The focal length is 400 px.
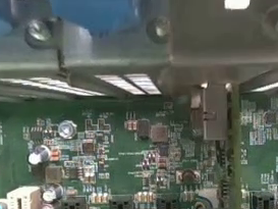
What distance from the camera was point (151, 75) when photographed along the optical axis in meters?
0.083

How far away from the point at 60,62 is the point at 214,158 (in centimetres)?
11.6

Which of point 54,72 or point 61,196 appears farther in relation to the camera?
point 61,196

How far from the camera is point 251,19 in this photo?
6.5 centimetres

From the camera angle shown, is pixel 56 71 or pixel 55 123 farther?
pixel 55 123

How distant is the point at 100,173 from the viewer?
17.7 centimetres

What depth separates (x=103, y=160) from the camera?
0.580ft

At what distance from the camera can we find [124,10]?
60mm

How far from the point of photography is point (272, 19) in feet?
0.211

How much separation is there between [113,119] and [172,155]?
0.099 feet

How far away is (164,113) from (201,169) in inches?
1.15

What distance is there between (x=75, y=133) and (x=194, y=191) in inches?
2.27

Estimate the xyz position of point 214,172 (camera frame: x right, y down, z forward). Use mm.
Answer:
(33, 30, 172)

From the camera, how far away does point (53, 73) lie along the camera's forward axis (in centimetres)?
7.6

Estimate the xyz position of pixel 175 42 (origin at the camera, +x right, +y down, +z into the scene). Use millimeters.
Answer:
(6, -10, 66)

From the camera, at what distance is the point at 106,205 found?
17.6 cm

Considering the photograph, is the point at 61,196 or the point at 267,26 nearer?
the point at 267,26

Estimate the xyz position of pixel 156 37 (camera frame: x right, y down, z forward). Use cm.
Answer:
(0.3, -1.1, 6.8)

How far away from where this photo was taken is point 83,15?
60mm

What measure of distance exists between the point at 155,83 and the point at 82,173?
0.081 metres
